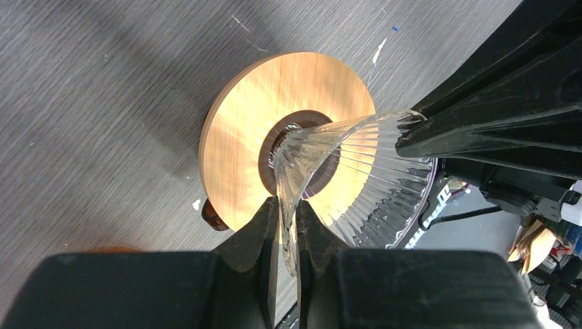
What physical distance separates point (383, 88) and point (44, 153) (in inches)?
11.91

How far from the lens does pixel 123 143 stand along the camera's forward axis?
216mm

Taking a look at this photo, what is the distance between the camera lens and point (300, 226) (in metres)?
0.10

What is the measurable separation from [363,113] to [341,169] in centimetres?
3.9

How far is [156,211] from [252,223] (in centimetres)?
17.2

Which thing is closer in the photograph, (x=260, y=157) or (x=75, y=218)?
(x=260, y=157)

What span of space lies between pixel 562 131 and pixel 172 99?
22.3cm

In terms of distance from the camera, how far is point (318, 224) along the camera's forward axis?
0.10m

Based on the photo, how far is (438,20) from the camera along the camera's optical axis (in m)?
0.33

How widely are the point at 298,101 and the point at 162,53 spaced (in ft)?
0.37

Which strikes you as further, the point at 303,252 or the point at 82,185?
the point at 82,185

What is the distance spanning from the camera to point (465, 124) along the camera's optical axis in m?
0.11

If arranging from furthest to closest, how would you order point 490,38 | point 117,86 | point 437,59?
point 437,59
point 117,86
point 490,38

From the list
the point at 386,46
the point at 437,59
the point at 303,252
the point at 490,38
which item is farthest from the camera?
the point at 437,59

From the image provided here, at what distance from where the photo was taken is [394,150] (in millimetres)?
159

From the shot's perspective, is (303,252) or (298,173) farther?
(298,173)

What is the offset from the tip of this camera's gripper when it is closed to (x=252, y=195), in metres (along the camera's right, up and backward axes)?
(-0.020, 0.001, -0.022)

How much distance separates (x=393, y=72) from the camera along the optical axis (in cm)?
32.2

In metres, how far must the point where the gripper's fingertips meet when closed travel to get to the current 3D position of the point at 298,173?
0.03

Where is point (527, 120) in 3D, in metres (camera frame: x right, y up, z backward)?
(0.084, 0.016, -0.104)

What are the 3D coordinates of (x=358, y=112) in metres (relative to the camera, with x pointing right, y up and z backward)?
(0.043, 0.034, -0.188)

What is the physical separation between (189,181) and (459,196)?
42.6 centimetres

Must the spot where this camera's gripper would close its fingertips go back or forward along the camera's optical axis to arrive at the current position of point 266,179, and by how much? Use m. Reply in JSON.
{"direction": "forward", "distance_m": 0.023}

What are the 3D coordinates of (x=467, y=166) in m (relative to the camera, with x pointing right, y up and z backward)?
(0.224, -0.001, -0.374)

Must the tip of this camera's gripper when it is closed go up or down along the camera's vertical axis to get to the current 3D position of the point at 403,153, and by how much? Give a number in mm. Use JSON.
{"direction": "up", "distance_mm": 24}

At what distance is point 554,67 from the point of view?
0.08 meters

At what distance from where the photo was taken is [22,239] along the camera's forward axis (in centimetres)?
20.5
